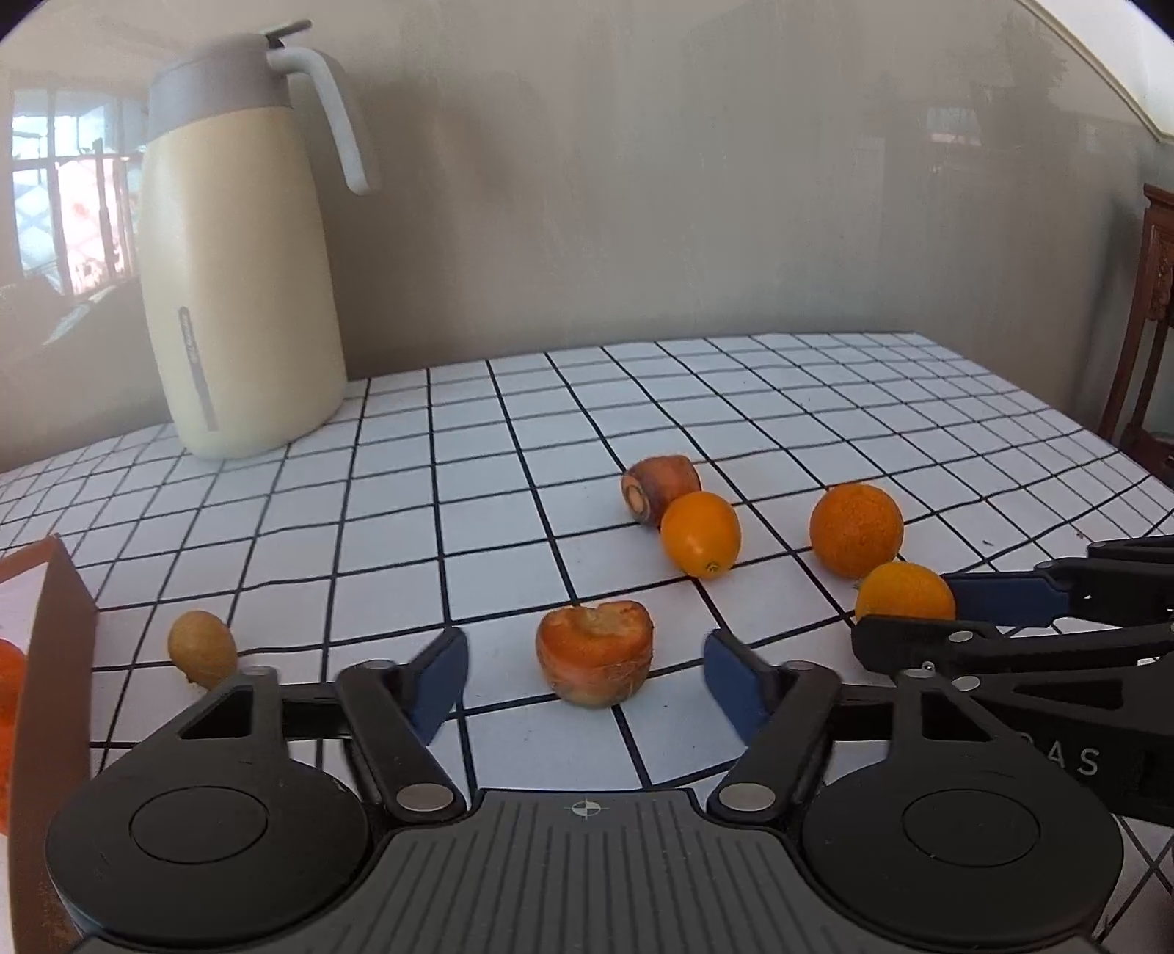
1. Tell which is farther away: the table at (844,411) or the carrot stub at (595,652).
The table
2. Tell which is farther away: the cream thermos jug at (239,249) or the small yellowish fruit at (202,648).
The cream thermos jug
